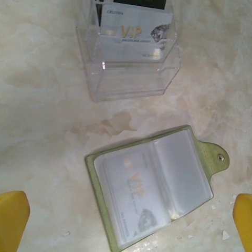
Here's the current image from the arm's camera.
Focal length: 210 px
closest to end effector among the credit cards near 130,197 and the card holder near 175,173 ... the credit cards
